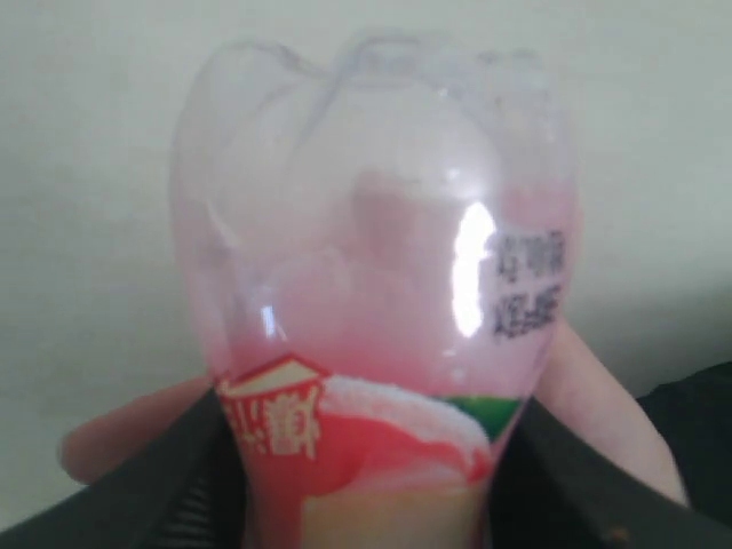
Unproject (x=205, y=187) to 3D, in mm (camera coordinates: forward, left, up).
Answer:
(220, 62, 26)

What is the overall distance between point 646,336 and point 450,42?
15.6 cm

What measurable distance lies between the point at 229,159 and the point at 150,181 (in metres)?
0.036

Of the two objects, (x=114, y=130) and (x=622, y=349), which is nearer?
(x=114, y=130)

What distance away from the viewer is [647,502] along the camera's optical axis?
71 mm

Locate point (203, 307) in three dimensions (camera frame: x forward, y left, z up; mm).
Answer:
(230, 65, -22)

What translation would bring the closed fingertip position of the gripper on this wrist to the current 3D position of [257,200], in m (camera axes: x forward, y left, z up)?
(0.098, 0.042, 0.054)

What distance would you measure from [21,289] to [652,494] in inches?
9.13

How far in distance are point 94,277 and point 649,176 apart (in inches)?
9.40

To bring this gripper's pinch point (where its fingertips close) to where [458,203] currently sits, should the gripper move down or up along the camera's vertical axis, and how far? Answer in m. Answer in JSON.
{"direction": "up", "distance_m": 0.054}

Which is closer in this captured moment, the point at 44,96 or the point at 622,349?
the point at 44,96

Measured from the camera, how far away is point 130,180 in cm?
22.7

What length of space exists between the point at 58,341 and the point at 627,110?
0.843ft

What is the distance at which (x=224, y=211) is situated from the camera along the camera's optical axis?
21.8cm

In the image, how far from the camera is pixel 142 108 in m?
0.226

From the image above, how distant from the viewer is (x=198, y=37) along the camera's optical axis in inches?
8.90

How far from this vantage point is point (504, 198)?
0.763ft

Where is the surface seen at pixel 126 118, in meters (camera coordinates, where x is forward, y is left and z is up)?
(0.225, 0.094, 0.054)

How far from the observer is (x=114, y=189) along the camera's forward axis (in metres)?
0.227

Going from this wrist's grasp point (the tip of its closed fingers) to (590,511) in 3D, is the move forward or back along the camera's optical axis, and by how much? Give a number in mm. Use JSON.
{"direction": "back", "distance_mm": 52}

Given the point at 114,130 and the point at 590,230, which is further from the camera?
the point at 590,230

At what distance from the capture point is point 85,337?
0.230 m

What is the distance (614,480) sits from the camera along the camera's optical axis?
0.076 metres

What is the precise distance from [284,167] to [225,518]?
14.7 centimetres

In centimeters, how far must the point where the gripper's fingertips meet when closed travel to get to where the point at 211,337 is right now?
12.8
